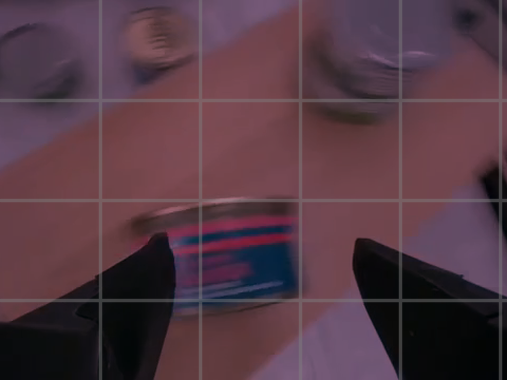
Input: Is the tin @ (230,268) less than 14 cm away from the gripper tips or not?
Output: Yes
